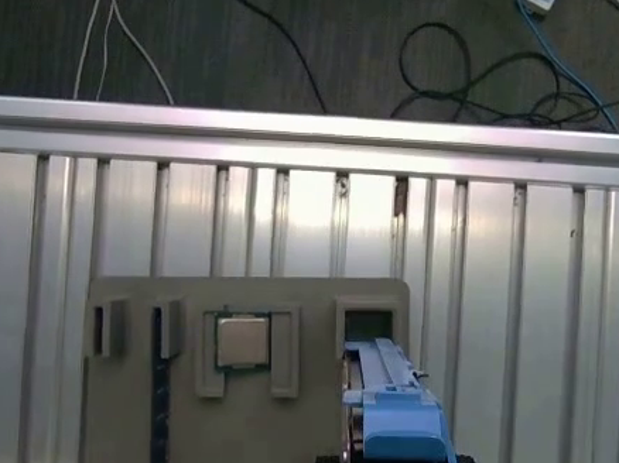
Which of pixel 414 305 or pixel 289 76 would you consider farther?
pixel 289 76

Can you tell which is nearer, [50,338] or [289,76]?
[50,338]

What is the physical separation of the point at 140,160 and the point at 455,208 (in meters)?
0.214

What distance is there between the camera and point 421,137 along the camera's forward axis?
0.374 m

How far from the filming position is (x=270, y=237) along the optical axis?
37.9 cm

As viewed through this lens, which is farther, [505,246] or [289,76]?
[289,76]

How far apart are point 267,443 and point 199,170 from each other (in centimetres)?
18.6

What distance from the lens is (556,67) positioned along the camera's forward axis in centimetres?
122.0

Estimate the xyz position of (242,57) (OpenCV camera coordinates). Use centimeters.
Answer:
(-14.5, -38.2, 127.2)

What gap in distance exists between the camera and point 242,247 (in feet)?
1.245

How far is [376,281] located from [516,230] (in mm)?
103

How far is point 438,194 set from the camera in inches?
14.72

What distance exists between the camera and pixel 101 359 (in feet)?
1.218

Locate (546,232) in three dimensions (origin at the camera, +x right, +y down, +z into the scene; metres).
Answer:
(0.160, 0.000, 0.368)

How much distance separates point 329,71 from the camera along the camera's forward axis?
125.5cm

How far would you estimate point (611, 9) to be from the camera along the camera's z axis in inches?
48.09

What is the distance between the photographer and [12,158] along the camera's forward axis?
39.3cm

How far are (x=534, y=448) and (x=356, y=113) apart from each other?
979 mm

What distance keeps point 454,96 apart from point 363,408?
3.910ft

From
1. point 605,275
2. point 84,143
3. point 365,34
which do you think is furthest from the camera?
point 365,34

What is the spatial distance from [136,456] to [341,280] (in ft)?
0.572

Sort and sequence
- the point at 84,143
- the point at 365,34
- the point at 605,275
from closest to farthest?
the point at 605,275
the point at 84,143
the point at 365,34

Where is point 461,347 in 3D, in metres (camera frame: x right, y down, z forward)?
(0.101, 0.078, 0.364)
